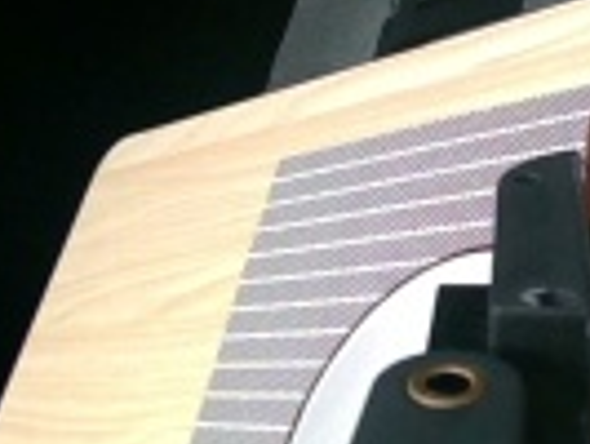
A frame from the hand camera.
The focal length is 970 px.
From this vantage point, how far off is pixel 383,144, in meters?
0.412 m
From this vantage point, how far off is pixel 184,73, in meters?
1.385 m
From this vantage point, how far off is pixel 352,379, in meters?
0.253 m
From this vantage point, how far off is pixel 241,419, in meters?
0.409 m
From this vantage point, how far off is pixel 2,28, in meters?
1.213 m
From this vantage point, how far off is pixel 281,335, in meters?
0.411 m
